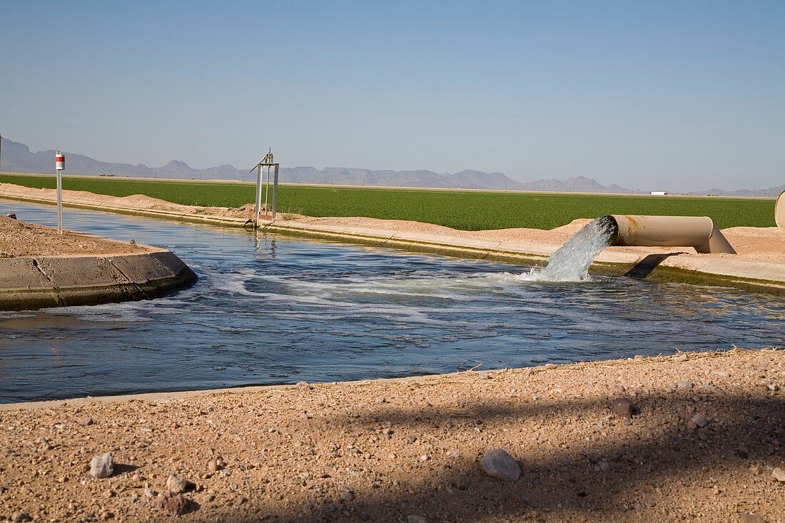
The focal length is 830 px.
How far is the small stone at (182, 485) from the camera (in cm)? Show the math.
Opposite edges: (166, 480), (195, 488)
True size ≈ 14.9 cm
Apparent size = √((195 - 166)² + (488 - 480)²) = 30 px
Distance from the camera = focal length × true size / apparent size = 830 × 14.9 / 30 = 412.2 cm
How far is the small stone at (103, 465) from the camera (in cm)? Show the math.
Opposite edges: (102, 453), (102, 478)
True size ≈ 12.5 cm
Apparent size = 478 - 453 = 25 px
Distance from the camera = focal length × true size / apparent size = 830 × 12.5 / 25 = 415.0 cm
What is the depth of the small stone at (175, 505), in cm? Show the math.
Opposite edges: (157, 505), (190, 504)
True size ≈ 15.0 cm
Apparent size = √((190 - 157)² + (505 - 504)²) = 33 px
Distance from the camera = focal length × true size / apparent size = 830 × 15.0 / 33 = 377.3 cm
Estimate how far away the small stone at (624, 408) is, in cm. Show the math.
Opposite edges: (610, 407), (634, 407)
True size ≈ 15.4 cm
Apparent size = 634 - 610 = 24 px
Distance from the camera = focal length × true size / apparent size = 830 × 15.4 / 24 = 532.6 cm
